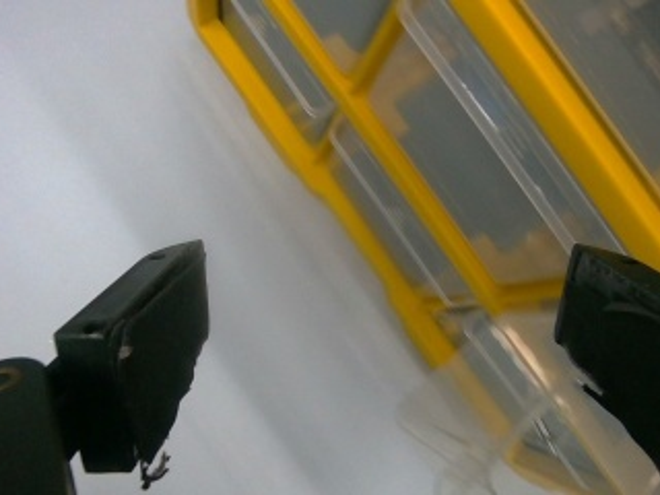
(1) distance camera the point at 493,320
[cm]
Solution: ~21.2 centimetres
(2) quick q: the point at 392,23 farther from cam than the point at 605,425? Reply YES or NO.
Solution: NO
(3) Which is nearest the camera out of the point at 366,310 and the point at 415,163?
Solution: the point at 415,163
